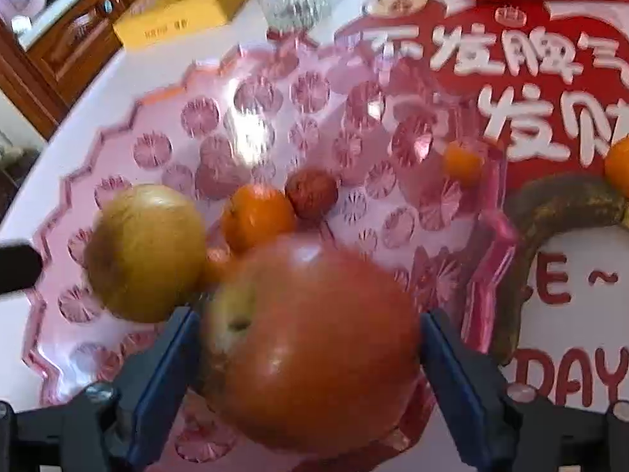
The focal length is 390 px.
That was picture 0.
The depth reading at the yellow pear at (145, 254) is 167 millimetres.
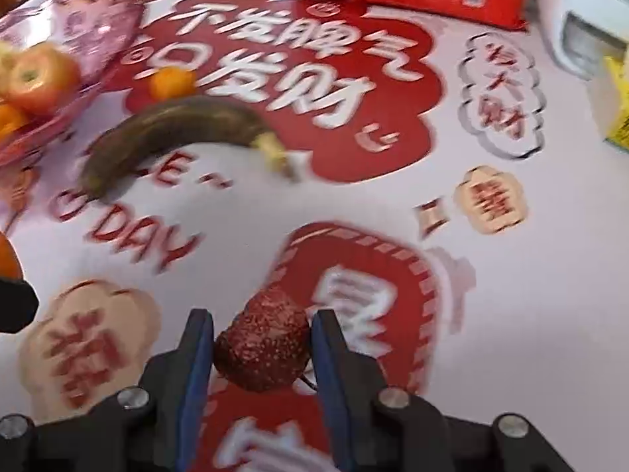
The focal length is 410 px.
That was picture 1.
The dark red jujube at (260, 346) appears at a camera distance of 112 millimetres.
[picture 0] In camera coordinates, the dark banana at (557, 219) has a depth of 179 millimetres.
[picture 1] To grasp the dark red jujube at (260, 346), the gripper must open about 27 millimetres.
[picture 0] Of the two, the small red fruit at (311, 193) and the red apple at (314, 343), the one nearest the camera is the red apple.
